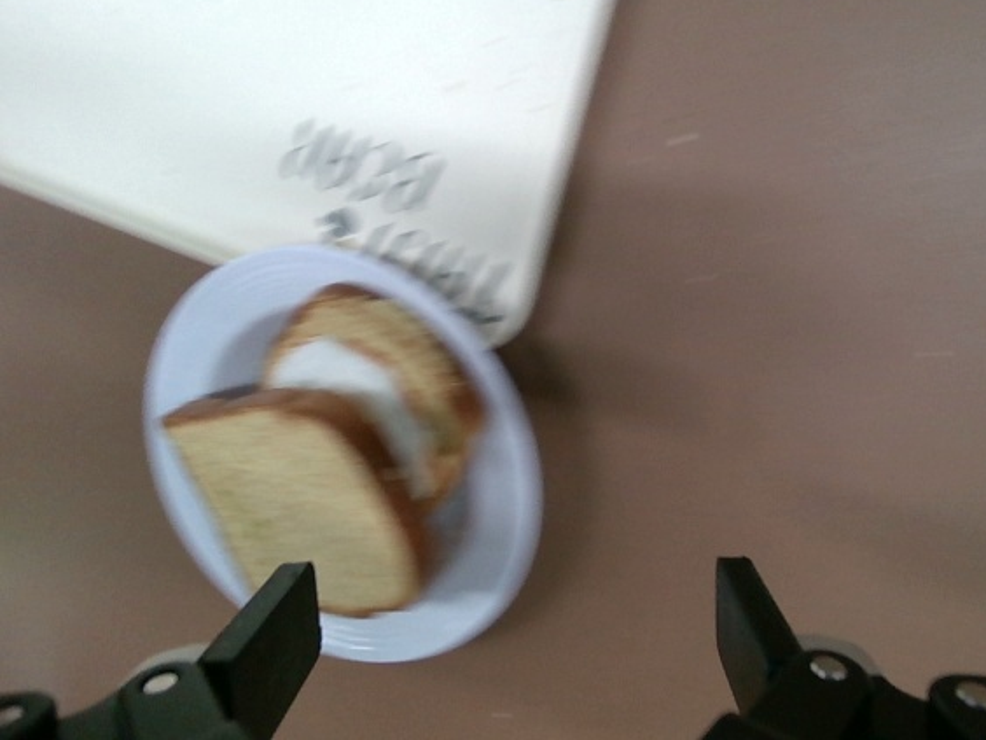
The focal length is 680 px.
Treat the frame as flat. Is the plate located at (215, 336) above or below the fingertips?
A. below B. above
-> B
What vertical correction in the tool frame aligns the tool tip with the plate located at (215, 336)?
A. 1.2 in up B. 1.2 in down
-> A
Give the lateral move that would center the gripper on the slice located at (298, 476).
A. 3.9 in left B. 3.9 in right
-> A
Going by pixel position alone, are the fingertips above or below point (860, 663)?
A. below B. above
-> B
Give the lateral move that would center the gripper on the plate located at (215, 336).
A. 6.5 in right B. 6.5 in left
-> B
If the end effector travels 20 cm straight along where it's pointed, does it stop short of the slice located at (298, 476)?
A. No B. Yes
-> A
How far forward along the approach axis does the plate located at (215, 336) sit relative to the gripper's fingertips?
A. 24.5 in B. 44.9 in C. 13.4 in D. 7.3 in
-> D
